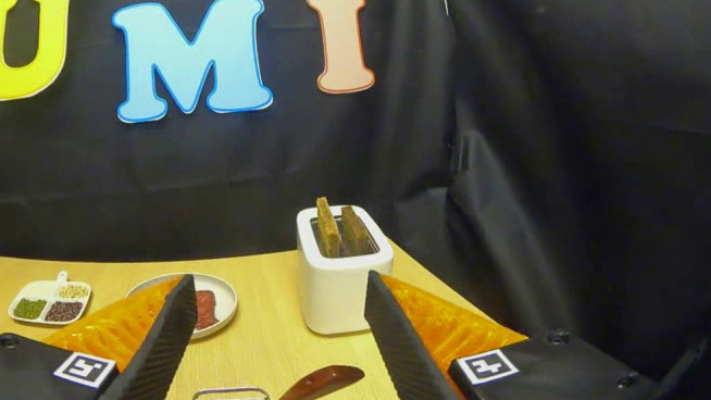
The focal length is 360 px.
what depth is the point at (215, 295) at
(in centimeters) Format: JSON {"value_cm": 55.8}
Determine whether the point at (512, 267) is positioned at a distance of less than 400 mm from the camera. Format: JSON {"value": false}
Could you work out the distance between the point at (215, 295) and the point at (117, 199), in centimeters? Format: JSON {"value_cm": 36.3}
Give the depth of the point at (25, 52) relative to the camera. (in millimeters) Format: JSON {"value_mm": 452}
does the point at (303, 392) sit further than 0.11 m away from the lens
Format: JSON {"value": true}
